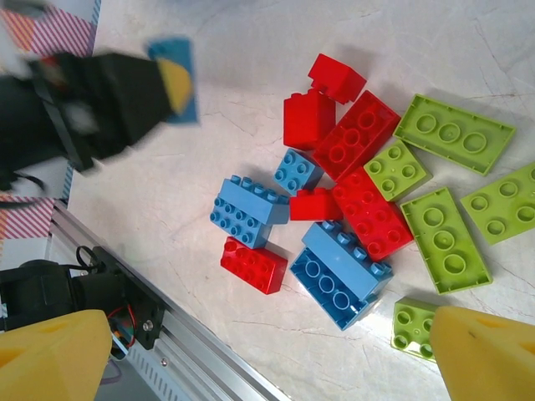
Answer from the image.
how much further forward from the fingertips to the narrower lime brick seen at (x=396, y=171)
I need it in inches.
~5.6 in
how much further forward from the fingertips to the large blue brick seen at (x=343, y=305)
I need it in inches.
~4.6 in
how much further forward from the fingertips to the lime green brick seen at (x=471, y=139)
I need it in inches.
~5.3 in
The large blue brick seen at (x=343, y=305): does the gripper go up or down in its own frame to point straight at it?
down
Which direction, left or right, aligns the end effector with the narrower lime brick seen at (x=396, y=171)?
right
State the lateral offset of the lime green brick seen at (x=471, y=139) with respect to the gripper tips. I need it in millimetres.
128 mm to the right
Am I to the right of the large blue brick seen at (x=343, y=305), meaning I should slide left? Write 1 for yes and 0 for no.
0
